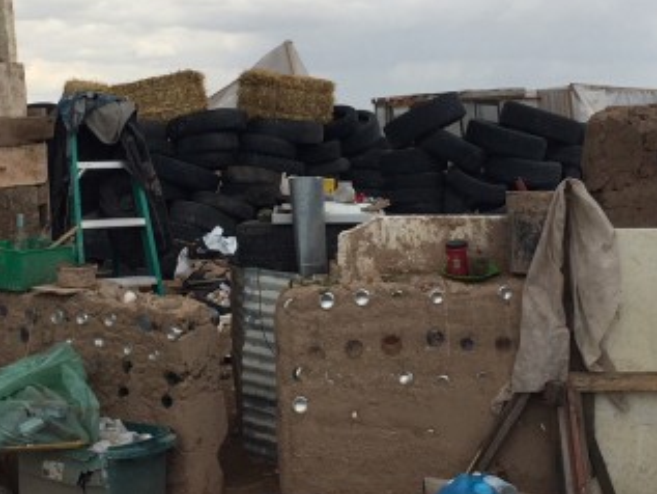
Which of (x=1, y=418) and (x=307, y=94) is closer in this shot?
(x=1, y=418)

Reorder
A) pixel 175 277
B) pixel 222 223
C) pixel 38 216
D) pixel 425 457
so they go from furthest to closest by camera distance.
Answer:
pixel 222 223 → pixel 175 277 → pixel 38 216 → pixel 425 457

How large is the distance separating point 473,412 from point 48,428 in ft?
8.06

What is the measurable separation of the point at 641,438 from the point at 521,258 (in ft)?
3.85

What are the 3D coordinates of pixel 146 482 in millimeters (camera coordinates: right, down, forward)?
(-1074, 1374, 7656)

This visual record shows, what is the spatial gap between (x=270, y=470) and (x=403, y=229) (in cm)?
211

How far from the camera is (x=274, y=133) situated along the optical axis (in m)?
15.6

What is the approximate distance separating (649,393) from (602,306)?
0.57 m

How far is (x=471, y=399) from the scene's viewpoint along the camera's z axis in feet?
24.0

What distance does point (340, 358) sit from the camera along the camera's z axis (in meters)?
7.39

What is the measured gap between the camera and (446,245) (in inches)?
296

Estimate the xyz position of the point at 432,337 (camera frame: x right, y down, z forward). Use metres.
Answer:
(0.58, 0.50, 7.30)

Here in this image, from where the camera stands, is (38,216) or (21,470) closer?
(21,470)

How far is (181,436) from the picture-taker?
7.95 m

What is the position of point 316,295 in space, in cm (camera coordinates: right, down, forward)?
(-7, 27, 740)

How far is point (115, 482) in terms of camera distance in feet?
24.5

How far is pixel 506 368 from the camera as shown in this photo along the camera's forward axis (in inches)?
286

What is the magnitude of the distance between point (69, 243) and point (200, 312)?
1592 millimetres

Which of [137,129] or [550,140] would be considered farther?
[550,140]

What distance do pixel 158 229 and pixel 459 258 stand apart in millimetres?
3941

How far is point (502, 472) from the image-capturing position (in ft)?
23.9

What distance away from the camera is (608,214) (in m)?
7.27

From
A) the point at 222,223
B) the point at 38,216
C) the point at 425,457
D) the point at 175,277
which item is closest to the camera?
the point at 425,457
